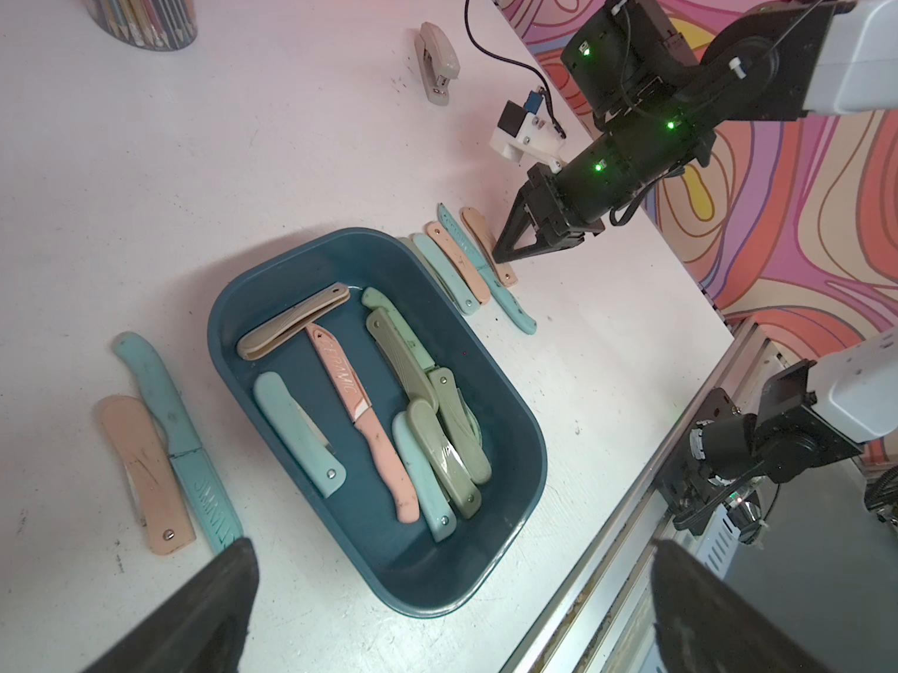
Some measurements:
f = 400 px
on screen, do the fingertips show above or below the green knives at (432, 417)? Below
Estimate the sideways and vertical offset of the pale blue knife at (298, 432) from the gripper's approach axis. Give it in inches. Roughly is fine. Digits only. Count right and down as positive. -4, 4
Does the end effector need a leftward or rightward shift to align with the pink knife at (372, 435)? left
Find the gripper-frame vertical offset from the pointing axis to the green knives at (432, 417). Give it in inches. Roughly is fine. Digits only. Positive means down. 4
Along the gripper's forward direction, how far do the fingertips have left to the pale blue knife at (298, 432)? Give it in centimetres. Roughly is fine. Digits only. 16
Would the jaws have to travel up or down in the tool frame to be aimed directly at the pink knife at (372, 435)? down
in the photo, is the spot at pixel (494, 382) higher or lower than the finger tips Higher
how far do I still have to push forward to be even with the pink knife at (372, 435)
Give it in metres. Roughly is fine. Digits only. 0.18
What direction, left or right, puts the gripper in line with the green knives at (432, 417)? left
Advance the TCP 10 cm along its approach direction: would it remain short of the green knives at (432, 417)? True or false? True
